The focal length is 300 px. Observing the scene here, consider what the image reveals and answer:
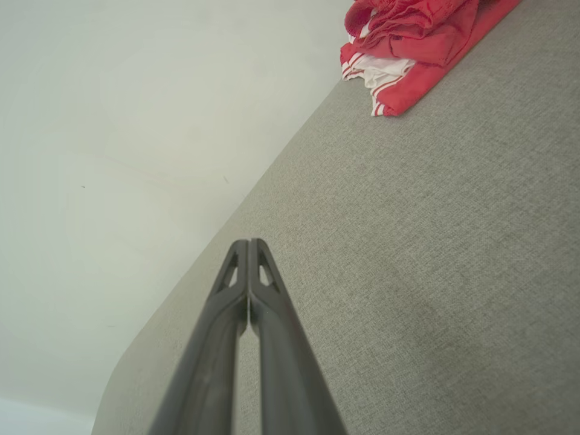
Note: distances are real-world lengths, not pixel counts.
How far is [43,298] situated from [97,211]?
1.012 ft

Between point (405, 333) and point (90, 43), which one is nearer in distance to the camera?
point (405, 333)

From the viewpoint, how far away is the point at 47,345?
2.428ft

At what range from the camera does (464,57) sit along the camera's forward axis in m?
0.266

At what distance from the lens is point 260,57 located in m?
0.568

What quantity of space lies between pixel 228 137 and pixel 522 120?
1.677 feet

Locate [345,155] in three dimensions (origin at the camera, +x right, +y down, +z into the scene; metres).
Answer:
(0.059, -0.067, 0.334)

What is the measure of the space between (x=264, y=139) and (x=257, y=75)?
0.392ft

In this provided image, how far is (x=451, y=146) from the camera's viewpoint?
224 millimetres

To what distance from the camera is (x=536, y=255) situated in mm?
151

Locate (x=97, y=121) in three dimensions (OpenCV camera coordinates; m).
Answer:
(-0.374, -0.189, 0.551)

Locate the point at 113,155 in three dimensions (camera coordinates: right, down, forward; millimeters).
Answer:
(-361, -129, 582)

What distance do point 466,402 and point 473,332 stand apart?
33 mm

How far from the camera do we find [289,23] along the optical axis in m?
0.556

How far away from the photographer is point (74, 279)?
676mm

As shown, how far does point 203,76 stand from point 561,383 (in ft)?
2.024

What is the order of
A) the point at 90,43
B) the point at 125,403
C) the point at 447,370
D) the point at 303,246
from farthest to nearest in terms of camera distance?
the point at 90,43 > the point at 125,403 > the point at 303,246 > the point at 447,370

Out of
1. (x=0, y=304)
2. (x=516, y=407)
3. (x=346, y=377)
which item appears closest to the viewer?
(x=516, y=407)

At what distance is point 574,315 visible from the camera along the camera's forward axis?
0.421 feet

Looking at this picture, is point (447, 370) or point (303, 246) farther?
point (303, 246)

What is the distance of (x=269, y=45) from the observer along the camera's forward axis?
564 millimetres

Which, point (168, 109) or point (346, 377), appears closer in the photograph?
point (346, 377)

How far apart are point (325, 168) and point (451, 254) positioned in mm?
198
